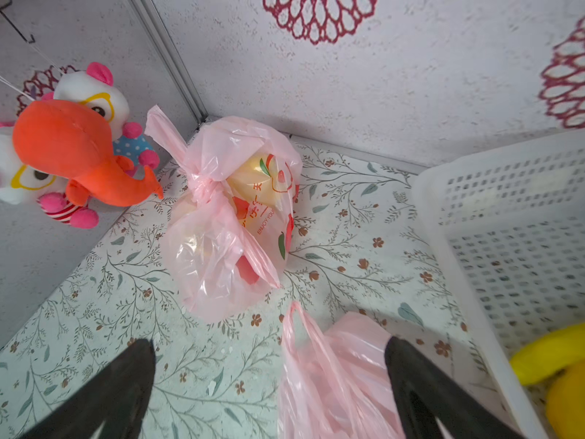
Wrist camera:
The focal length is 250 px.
Query: How far is the white perforated basket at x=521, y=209 displaced sideways from the gripper fingers?
Result: 13.3 inches right
